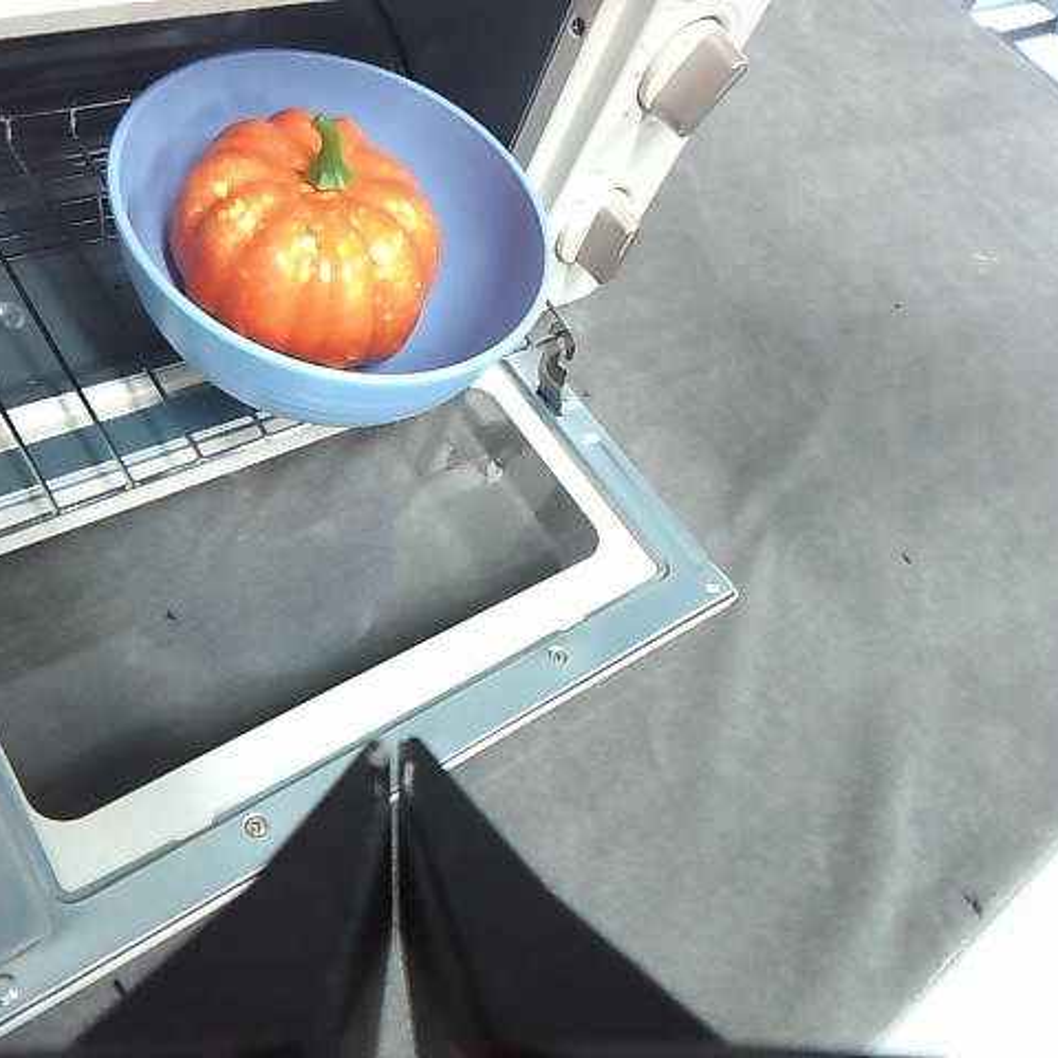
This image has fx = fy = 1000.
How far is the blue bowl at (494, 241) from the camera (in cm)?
32.5
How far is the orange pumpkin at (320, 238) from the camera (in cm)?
31.4
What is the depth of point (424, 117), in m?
0.349
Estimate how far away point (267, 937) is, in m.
0.079
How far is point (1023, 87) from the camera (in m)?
0.802
